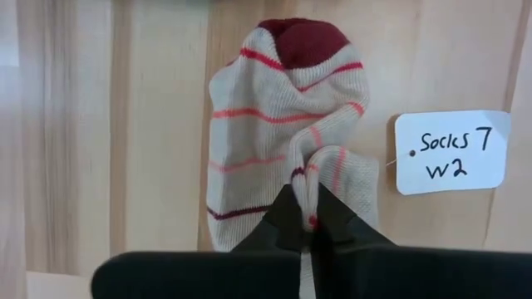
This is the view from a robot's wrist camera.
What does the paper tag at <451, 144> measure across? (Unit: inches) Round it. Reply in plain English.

The real-world width of the paper tag at <451, 144> is close to 2 inches.

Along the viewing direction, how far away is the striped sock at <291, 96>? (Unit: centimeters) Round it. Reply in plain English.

The range from the camera to the striped sock at <291, 96> is 11 centimeters.

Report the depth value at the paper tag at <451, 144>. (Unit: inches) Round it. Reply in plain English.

The paper tag at <451, 144> has a depth from the camera of 5 inches.

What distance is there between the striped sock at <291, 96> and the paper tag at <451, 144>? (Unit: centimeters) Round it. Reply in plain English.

Measured point to point, the striped sock at <291, 96> and the paper tag at <451, 144> are 7 centimeters apart.

